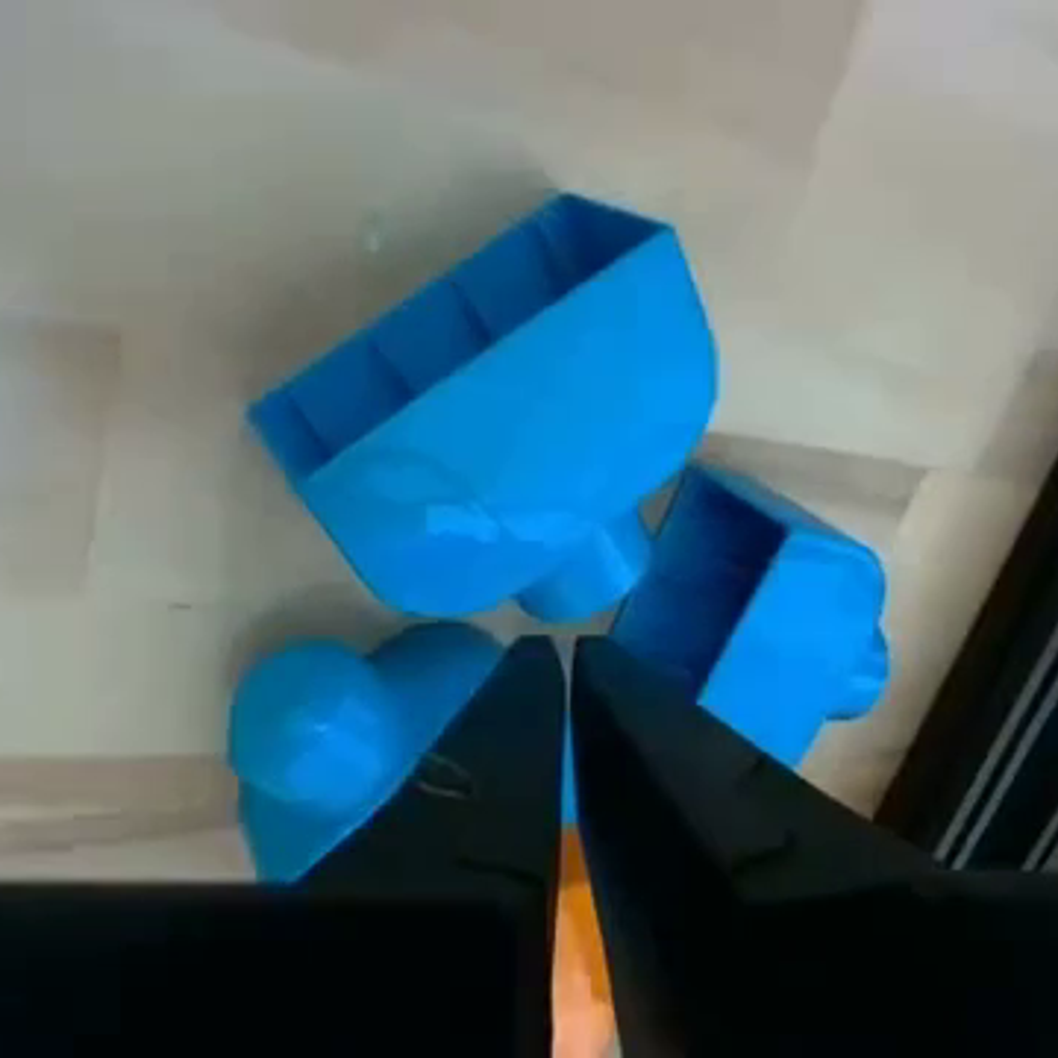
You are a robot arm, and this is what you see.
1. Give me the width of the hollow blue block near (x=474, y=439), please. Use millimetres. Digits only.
63
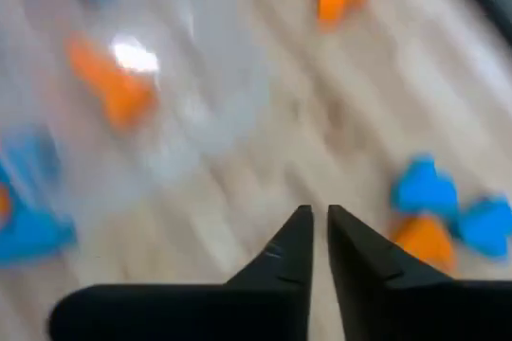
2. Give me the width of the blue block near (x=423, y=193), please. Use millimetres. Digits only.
62
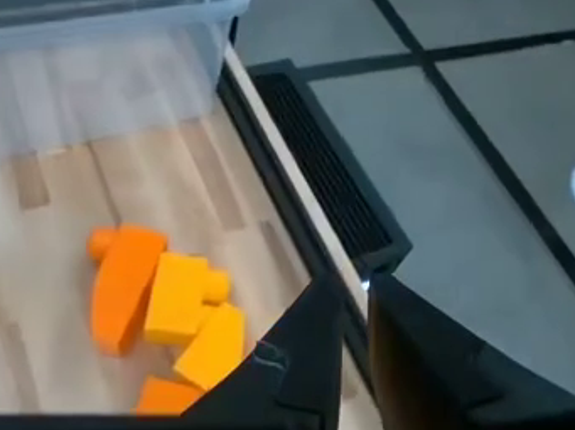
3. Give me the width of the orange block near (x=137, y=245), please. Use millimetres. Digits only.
41
